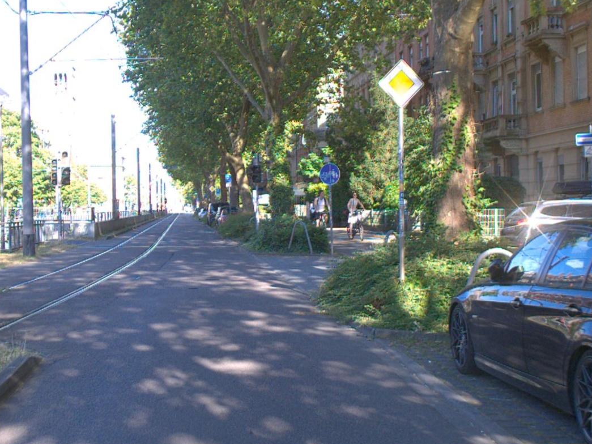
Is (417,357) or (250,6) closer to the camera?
(417,357)

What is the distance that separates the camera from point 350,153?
162 ft

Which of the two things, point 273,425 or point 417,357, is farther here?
point 417,357

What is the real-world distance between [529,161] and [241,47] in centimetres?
1471

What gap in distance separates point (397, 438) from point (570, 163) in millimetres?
33528

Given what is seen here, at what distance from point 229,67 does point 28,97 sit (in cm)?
1593

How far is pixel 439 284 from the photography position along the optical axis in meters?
11.5

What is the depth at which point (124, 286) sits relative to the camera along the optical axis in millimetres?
18360

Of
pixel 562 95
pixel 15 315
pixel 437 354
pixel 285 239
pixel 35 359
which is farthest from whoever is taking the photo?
pixel 562 95

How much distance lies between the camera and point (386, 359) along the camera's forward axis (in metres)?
9.61

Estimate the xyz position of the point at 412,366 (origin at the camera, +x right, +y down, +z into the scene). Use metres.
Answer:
(1.12, 1.34, 9.03)

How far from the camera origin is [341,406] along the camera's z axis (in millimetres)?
7217

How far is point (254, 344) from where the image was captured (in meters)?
10.5

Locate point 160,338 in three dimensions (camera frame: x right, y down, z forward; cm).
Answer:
(-163, 133, 1094)

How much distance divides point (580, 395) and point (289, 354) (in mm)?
4296

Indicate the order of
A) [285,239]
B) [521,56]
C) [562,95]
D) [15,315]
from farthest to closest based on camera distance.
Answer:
[521,56] → [562,95] → [285,239] → [15,315]

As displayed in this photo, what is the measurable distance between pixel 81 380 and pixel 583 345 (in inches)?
172

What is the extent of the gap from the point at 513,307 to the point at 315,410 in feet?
5.54

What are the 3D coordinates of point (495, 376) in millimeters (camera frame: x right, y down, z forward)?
(1652, 1222, 7792)

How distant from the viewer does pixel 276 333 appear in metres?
11.4

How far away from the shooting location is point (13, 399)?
718 centimetres

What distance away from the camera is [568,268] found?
667 centimetres

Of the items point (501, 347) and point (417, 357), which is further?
point (417, 357)
